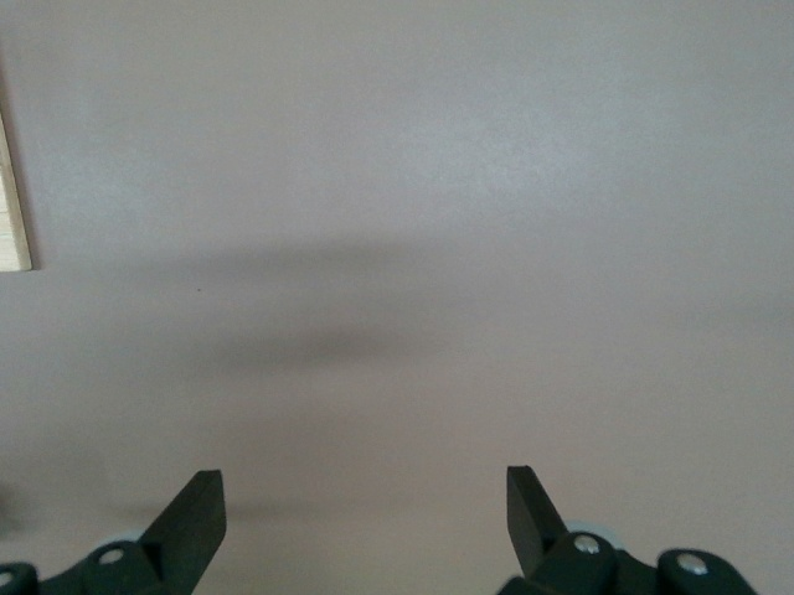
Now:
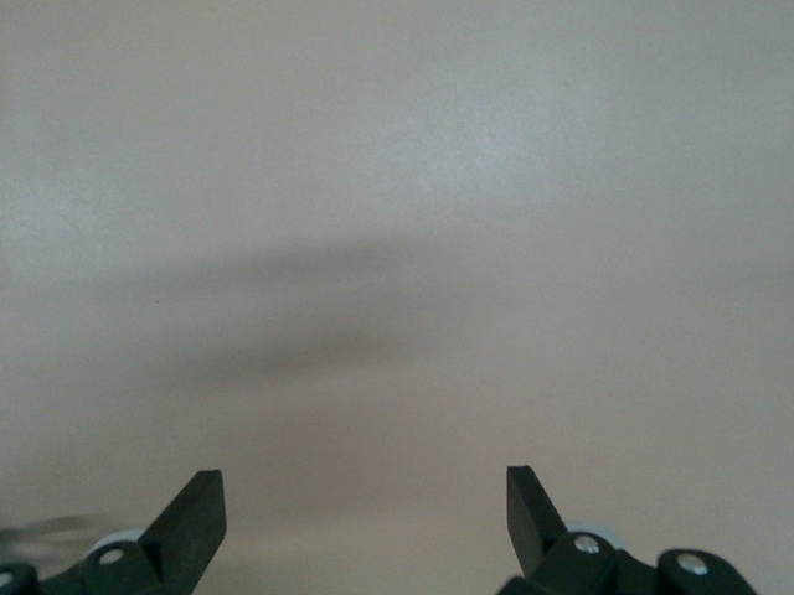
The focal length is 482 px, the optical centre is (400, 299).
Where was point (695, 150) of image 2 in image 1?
[768, 171]
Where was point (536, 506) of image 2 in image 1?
on the gripper
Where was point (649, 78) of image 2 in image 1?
[726, 94]
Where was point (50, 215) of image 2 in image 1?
[100, 194]
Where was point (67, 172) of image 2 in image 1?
[121, 153]
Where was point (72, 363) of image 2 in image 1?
[109, 346]
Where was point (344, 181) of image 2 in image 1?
[400, 180]
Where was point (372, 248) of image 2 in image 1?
[423, 250]
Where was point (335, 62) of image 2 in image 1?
[401, 58]
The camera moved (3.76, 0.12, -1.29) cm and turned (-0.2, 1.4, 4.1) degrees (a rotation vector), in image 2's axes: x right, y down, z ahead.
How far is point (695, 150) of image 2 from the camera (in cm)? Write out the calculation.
In image 1: (768, 171)
Lens distortion: small
Without the rotation = (768, 171) rotated by (0.2, -1.4, -4.1) degrees = (740, 146)
Shift in x = 740 - 695 = 45 px
Pixels from centre = 740 - 400 = 340 px
Depth = (focal length * move right - pixels from centre * move ahead) / shift = (482 * 3.76 - 340 * (-1.29)) / 45 = (1812.32 - (-438.6)) / 45 = 2250.92 / 45 = 50.0 cm
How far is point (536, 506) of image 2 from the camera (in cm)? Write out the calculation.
In image 1: it moves with the camera, so can't triangulate
Estimated depth: about 12.2 cm
